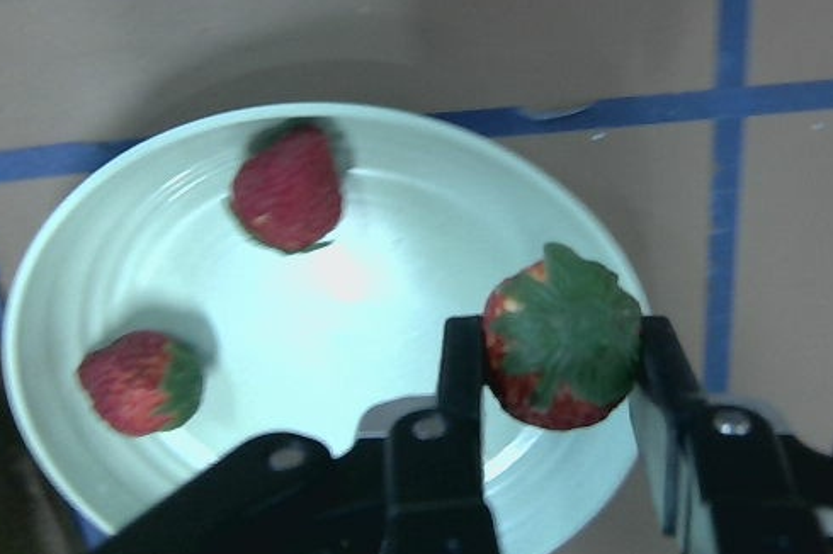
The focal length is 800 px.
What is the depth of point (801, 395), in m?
0.295
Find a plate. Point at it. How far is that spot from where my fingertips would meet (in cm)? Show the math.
Where the fingertips would meet: at (560, 362), depth: about 15.9 cm
Plate: at (313, 337), depth: about 26.3 cm
Ahead = object depth - fingertip depth = 26.3 - 15.9 = 10.4 cm
Right of the fingertips: about -7.4 cm
Down from the fingertips: about 1.7 cm
Straight-line distance = sqrt(ahead^2 + right^2 + down^2) = sqrt(10.4^2 + (-7.4)^2 + 1.7^2) = 12.9 cm
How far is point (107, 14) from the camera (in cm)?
21.8
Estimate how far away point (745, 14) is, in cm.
22.9
